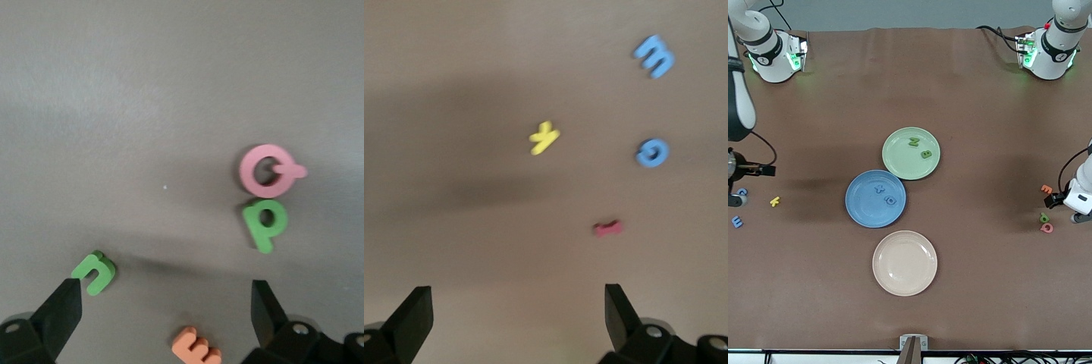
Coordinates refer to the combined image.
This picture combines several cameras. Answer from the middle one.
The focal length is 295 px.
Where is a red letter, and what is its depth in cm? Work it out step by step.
Position in the image: (606, 227)
Edge pixels: (593, 231), (622, 225)
Size in pixels = √((622 − 593)² + (231 − 225)²) = 30 px
True size ≈ 3.6 cm
Depth = focal length × true size / size in pixels = 295 × 3.6 / 30 = 35.4 cm
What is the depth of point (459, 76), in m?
0.301
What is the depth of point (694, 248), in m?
0.389
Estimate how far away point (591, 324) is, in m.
0.446
